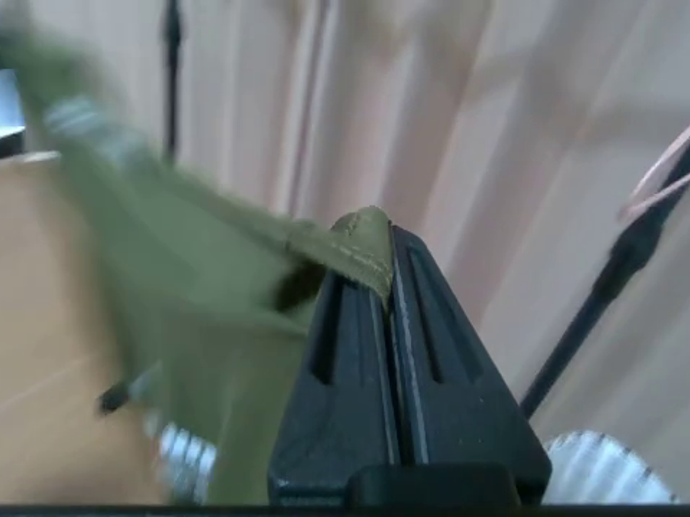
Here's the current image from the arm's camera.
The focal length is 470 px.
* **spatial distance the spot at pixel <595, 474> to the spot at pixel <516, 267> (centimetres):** 34.9
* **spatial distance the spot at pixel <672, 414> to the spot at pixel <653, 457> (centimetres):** 11.5
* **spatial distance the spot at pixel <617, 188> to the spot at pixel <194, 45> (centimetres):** 86.3
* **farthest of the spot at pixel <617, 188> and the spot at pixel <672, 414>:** spot at pixel <672, 414>
